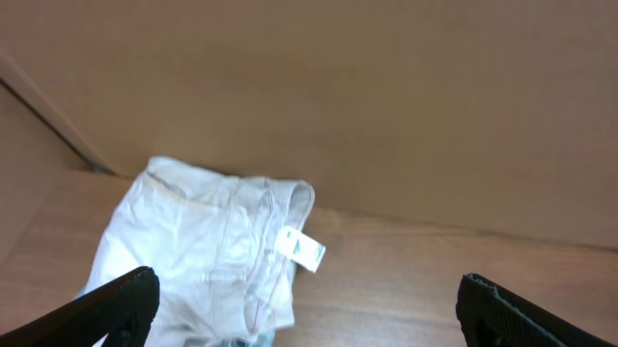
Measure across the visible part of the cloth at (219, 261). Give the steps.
Actual size ≈ 26.3 cm
Edges: (100, 241), (293, 275)
Size in the image = √((293 − 100)² + (275 − 241)²) = 196 px
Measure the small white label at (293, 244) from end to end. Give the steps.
Actual size ≈ 6.9 cm
Edges: (278, 235), (320, 260)
Size in the image = √((320 − 278)² + (260 − 235)²) = 49 px
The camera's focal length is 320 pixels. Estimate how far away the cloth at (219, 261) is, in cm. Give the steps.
Distance from the camera = focal length × actual size ÷ size in the image = 320 × 26.3 ÷ 196 = 42.9 cm
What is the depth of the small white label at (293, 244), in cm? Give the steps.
Distance from the camera = focal length × actual size ÷ size in the image = 320 × 6.9 ÷ 49 = 45.1 cm
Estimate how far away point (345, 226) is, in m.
0.550
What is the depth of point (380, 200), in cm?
51.0
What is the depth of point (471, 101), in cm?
29.9
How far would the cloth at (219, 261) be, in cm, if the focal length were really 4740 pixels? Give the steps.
Distance from the camera = focal length × actual size ÷ size in the image = 4740 × 26.3 ÷ 196 = 636.0 cm
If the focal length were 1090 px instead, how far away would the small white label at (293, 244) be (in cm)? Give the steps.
Distance from the camera = focal length × actual size ÷ size in the image = 1090 × 6.9 ÷ 49 = 153.5 cm
